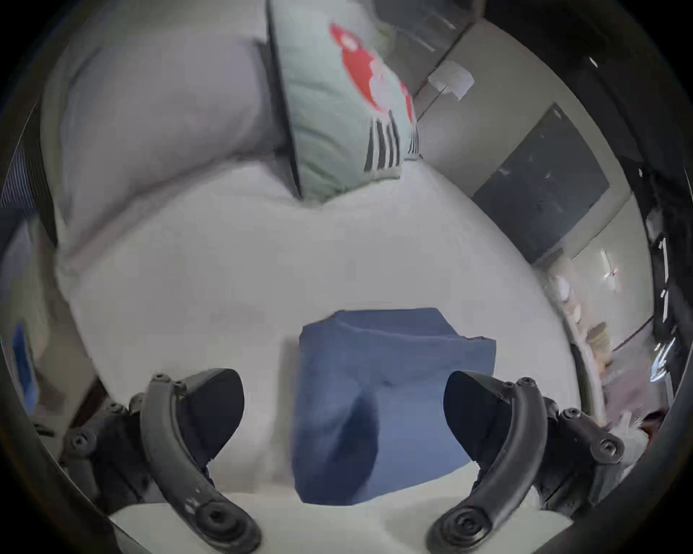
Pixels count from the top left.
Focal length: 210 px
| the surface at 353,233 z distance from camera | 298 mm |
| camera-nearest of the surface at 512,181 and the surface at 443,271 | the surface at 443,271 |
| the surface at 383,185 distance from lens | 467 mm |
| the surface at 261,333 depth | 166 mm |
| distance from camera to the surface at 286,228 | 248 mm |
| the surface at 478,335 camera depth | 294 mm |
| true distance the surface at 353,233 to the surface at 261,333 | 195 mm |
